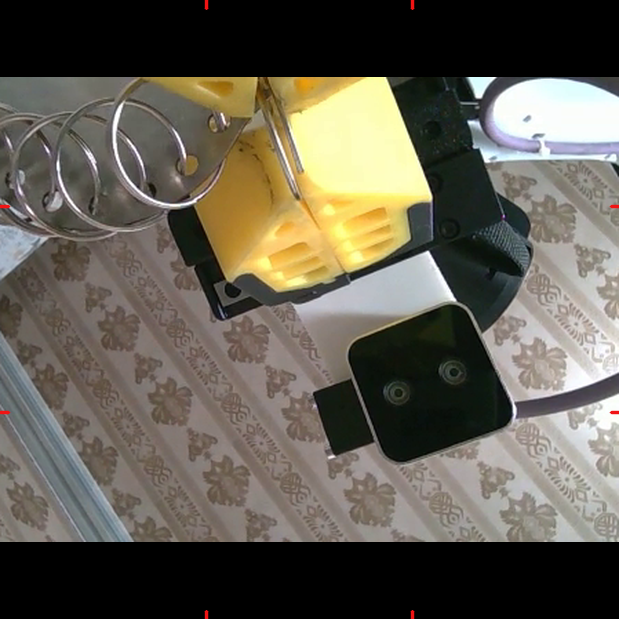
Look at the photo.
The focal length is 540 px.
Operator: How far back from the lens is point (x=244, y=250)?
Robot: About 113 mm
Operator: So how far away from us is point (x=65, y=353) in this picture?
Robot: About 791 mm
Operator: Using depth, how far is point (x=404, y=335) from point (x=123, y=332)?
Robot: About 685 mm
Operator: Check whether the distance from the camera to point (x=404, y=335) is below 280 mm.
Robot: Yep
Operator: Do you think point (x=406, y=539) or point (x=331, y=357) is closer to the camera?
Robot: Point (x=331, y=357)
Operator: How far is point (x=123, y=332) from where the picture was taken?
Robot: About 786 mm
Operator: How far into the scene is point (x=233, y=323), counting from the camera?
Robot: About 771 mm
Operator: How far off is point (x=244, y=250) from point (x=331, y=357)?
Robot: About 78 mm
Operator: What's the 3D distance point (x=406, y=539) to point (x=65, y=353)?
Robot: About 549 mm
